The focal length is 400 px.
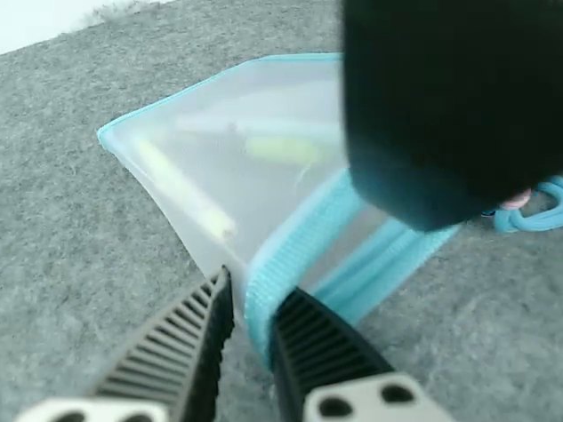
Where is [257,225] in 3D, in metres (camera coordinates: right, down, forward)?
(-0.012, 0.007, 0.195)

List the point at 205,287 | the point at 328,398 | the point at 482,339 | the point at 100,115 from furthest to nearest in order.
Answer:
the point at 100,115 → the point at 482,339 → the point at 205,287 → the point at 328,398

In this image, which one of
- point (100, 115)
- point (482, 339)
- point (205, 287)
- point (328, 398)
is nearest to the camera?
point (328, 398)

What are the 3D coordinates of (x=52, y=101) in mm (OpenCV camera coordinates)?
(-158, -76, 280)

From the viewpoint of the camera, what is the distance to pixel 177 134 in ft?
0.839

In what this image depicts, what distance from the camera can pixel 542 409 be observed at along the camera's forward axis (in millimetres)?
153

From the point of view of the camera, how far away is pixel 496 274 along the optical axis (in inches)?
7.13

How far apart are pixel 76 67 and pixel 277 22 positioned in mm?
160

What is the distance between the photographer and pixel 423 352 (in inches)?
6.60

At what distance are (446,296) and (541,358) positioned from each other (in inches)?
1.66

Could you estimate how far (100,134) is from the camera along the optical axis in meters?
0.259

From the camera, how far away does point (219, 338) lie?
0.106 metres

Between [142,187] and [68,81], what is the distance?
0.429ft

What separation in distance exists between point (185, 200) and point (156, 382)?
5.53 inches

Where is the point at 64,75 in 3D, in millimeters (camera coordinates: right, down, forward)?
(-161, -100, 300)

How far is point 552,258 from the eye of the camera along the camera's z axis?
7.15 inches

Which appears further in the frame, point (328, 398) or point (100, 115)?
point (100, 115)

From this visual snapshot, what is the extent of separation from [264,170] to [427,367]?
0.404 ft

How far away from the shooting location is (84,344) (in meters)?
0.182

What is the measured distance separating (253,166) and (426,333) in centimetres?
12.0

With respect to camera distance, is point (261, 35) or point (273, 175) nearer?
point (273, 175)

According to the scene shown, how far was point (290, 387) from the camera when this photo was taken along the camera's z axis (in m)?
0.081

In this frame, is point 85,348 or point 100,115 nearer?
point 85,348
